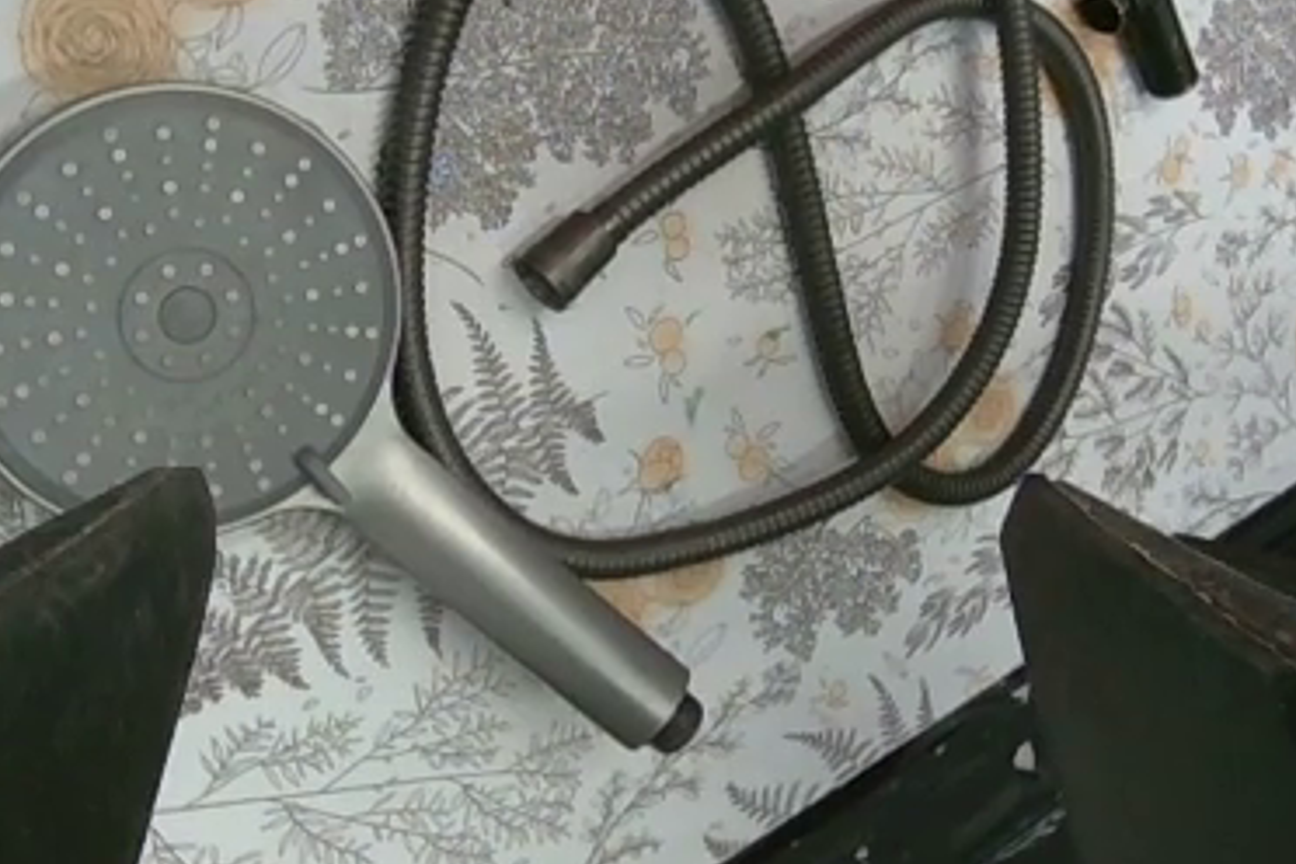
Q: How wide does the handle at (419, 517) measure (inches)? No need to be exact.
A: My estimate is 1 inch.
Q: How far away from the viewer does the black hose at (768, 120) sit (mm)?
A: It's about 439 millimeters away.
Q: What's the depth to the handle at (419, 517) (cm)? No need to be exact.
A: I'd estimate 38 centimeters.
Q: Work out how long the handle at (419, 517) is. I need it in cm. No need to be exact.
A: It comes to about 14 centimeters.
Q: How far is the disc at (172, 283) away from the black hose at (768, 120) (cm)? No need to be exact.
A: Approximately 19 centimeters.
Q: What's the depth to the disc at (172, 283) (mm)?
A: 348 millimeters.
